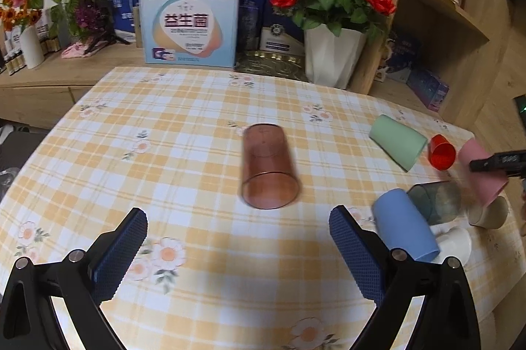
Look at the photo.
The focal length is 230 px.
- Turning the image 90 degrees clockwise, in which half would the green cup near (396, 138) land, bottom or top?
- bottom
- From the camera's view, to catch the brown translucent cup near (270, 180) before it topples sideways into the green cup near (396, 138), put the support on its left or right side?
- right
